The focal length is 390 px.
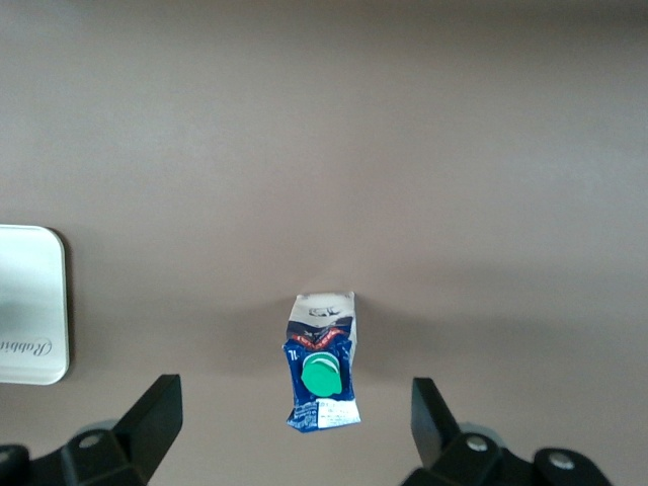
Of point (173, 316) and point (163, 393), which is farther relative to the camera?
point (173, 316)

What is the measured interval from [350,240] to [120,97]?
341 millimetres

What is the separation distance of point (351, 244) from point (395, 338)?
0.14m

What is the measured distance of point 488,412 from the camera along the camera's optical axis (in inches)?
20.59

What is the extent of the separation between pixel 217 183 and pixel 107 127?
0.16 m

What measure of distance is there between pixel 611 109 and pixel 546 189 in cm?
11.7

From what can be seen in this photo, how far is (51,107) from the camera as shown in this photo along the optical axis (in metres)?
0.49

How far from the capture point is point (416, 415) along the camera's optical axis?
0.464ft

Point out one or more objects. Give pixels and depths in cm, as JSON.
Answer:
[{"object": "milk", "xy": [321, 375], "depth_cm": 33.1}]

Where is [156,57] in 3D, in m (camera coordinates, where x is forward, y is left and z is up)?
(0.480, 0.210, 0.232)

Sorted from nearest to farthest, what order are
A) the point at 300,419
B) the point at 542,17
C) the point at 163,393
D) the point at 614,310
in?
the point at 163,393
the point at 300,419
the point at 542,17
the point at 614,310

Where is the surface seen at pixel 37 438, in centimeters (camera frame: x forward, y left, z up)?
(56.1, 41.7, -28.1)

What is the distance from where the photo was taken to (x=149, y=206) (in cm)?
50.7

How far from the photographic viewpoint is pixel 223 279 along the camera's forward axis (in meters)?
0.52

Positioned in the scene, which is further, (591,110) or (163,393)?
(591,110)

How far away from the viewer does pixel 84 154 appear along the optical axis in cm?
50.1

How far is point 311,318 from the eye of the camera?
420 millimetres

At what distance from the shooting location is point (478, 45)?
461mm
